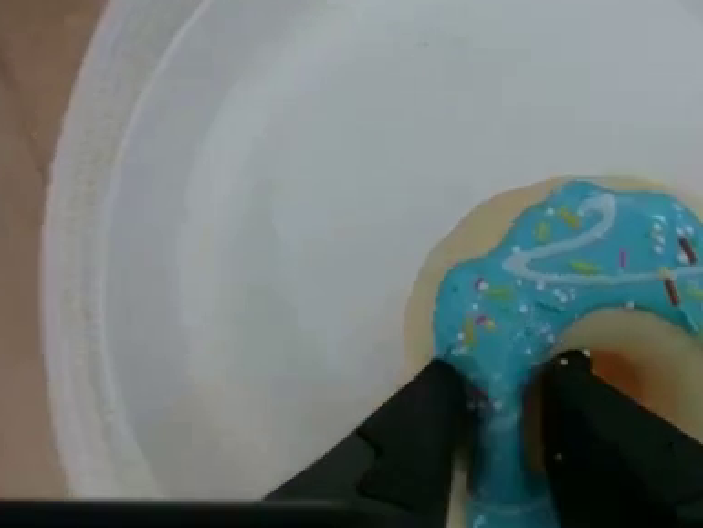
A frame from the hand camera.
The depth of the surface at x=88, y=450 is 169 mm.
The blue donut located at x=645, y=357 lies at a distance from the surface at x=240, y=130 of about 124 mm.
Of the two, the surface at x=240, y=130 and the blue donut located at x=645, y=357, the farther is the surface at x=240, y=130.
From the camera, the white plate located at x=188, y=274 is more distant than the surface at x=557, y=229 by 64 mm.
